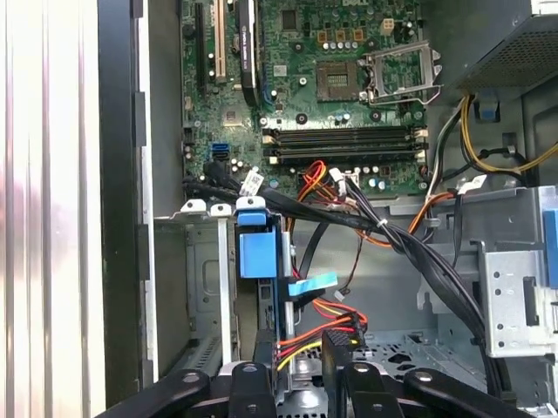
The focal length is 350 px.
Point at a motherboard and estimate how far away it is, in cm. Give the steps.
Position in the image: (293, 83)
Endpoints: (183, 98), (432, 98)
Size in the image = 432 - 183 = 249 px
Actual size ≈ 24.3 cm
Depth = focal length × actual size / size in the image = 350 × 24.3 / 249 = 34.2 cm
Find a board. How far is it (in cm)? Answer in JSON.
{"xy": [297, 28], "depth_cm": 35.3}
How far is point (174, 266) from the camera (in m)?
0.315
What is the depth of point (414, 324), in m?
0.355
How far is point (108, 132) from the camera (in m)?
0.190
